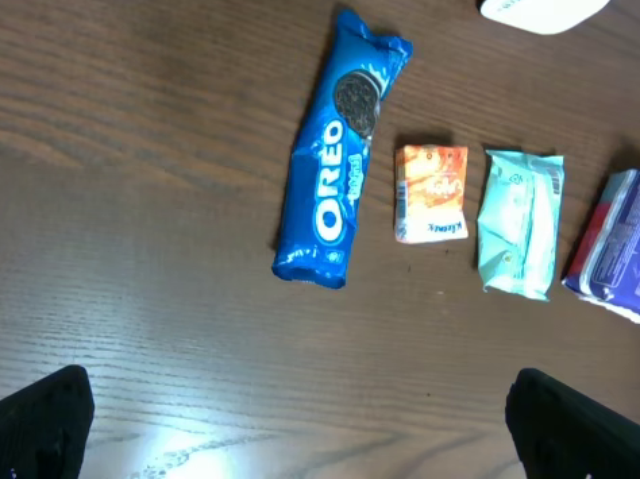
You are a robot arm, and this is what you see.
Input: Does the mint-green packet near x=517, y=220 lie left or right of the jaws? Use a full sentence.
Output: To bring the tool in line with the mint-green packet near x=517, y=220, nudge it right.
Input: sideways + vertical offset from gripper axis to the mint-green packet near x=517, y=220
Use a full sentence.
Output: In gripper coordinates, pointing the fingers straight at the mint-green packet near x=517, y=220 calls for a shift of 18 centimeters to the right and 7 centimeters down.
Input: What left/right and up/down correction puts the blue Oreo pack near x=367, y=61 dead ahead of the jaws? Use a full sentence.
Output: For a straight-on approach to the blue Oreo pack near x=367, y=61, shift the end effector 5 centimeters to the right and 5 centimeters up.
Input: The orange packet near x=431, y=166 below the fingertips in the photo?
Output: No.
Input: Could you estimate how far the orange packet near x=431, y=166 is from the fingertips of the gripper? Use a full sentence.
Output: The orange packet near x=431, y=166 sits 27 centimeters from the gripper's fingertips.
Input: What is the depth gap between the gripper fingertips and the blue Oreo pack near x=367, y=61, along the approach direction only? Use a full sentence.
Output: The axial distance from the jaws to the blue Oreo pack near x=367, y=61 is 26 centimeters.
